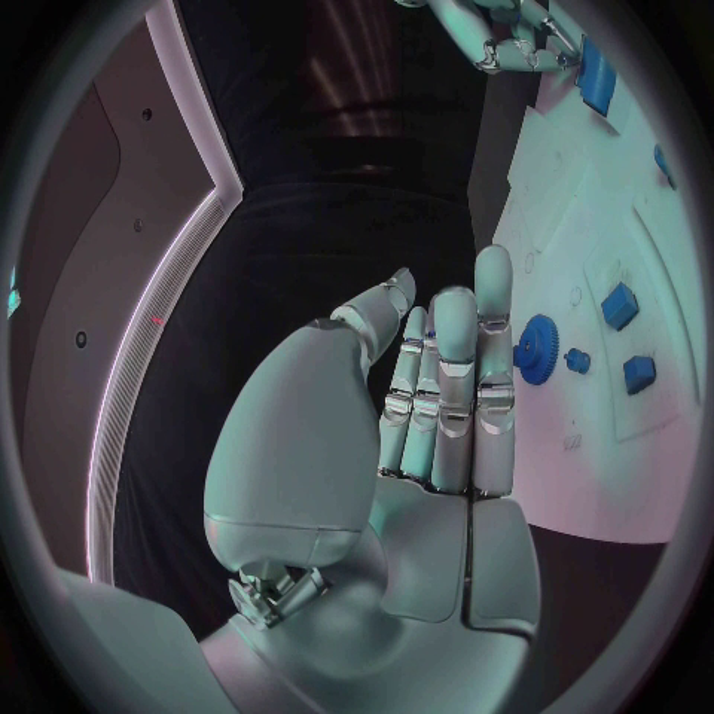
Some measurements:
Q: Tell me how far into the scene point (191, 298) sits, measured from the camera. [cm]
A: Close to 101.4 cm.
Q: between point (485, 194) and point (323, 201) which is further from camera
A: Point (323, 201) is the farther one.
Q: Is point (469, 238) less than 50 cm from the camera?
A: nope
Q: what is distance of point (353, 258) to the camera
[cm]
A: The camera is 83.2 cm from point (353, 258).
Q: Tell me the distance from the viewpoint to point (383, 238). [cm]
A: Its depth is about 84.7 cm.
